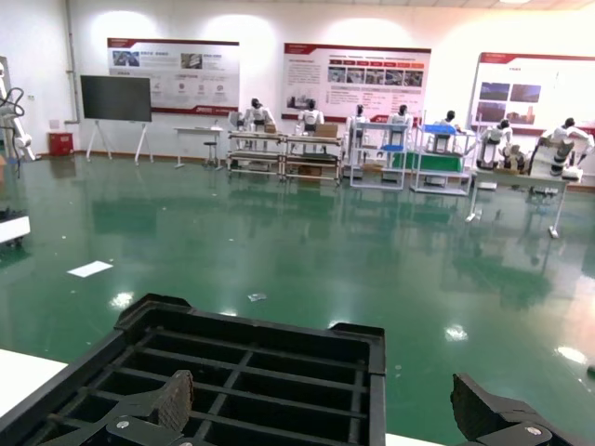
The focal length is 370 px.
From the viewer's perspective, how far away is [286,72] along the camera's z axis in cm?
737.4

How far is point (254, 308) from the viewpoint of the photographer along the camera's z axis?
2.306 m

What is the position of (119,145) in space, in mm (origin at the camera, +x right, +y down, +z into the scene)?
(-4026, -1790, 8097)

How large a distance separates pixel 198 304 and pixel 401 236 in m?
2.545

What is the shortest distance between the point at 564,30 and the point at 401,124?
10.910ft

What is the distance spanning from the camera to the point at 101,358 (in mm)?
433

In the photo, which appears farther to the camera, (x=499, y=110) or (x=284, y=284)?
(x=499, y=110)

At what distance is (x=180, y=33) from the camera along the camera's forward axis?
7495 millimetres

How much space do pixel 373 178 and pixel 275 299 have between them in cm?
518.9

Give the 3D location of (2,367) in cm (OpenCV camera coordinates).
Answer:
(-49.0, 23.5, 59.4)

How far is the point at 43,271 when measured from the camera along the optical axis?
2.599m

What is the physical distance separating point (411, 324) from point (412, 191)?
4946 millimetres

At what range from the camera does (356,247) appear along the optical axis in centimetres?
360.5

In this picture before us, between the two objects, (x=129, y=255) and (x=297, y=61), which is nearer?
(x=129, y=255)

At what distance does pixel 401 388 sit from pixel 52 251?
2.882m

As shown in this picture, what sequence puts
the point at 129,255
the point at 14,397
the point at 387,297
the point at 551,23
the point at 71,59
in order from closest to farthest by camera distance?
the point at 14,397, the point at 387,297, the point at 129,255, the point at 551,23, the point at 71,59

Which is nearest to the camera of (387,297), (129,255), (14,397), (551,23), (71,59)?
(14,397)

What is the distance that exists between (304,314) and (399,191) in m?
4.983

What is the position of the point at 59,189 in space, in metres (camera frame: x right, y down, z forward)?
(-3.497, -0.528, 5.247)

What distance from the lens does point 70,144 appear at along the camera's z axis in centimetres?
800.0

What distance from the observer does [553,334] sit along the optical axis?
2228 mm

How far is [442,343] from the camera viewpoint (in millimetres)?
2065

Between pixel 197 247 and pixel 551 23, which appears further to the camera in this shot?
pixel 551 23
